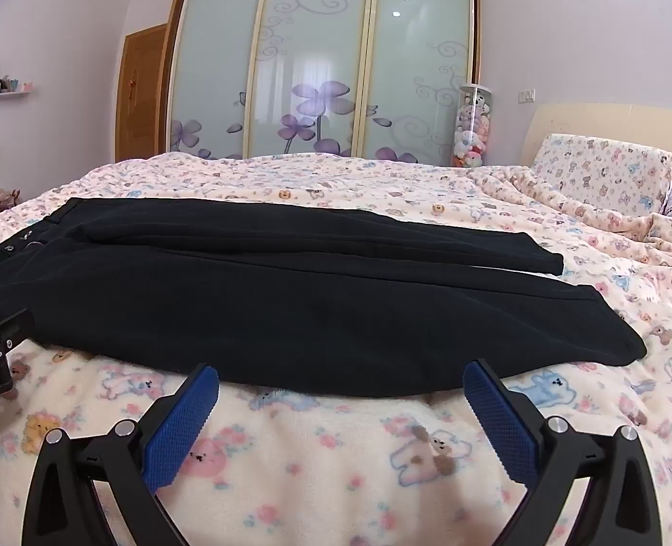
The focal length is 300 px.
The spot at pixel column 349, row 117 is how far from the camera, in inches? 78.8 in
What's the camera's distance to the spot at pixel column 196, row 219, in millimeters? 335 mm
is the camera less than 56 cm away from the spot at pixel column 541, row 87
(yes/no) No
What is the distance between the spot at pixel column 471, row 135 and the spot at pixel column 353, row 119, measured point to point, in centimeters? 86.8 cm
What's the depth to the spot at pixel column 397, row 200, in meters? 0.554 m
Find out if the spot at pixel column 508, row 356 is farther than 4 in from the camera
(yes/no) Yes
